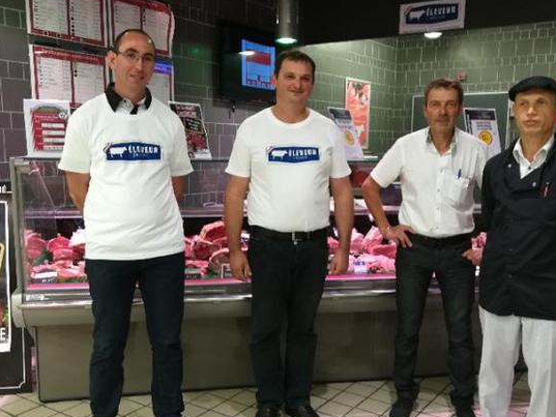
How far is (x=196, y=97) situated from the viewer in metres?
6.13

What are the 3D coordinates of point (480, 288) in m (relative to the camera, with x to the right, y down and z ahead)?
(0.92, 0.36, 2.73)

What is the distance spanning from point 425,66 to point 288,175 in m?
7.15

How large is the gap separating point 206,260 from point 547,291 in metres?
1.87

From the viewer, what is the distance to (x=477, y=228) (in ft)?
9.81

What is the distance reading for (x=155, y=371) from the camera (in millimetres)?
2866

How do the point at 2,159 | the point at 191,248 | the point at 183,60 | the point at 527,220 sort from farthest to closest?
1. the point at 183,60
2. the point at 2,159
3. the point at 191,248
4. the point at 527,220

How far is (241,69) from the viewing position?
21.3 ft

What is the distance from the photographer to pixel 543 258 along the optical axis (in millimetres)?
2487

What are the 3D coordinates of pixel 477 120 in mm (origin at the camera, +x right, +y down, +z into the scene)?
(1402, -615, 4276)

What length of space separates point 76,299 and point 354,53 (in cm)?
623

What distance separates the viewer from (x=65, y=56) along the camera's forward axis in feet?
15.9

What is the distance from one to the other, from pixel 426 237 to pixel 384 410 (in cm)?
102

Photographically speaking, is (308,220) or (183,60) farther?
(183,60)

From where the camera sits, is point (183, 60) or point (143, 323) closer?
point (143, 323)

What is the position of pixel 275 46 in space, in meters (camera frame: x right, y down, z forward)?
(-0.02, -1.83, 6.97)

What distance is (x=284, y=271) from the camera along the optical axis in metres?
2.92

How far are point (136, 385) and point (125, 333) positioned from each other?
0.84 m

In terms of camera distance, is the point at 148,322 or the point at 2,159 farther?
the point at 2,159

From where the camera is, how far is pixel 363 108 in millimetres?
8762

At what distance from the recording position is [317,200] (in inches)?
114

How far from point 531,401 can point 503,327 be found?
0.34 m

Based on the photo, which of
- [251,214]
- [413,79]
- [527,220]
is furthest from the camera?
[413,79]
